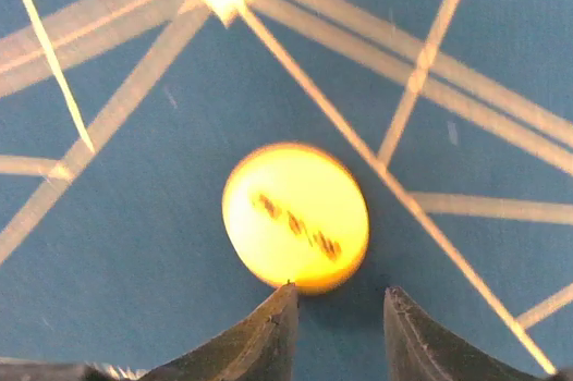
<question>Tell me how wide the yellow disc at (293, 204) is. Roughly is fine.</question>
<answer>5 cm.</answer>
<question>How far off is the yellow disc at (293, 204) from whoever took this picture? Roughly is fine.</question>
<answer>13 cm.</answer>
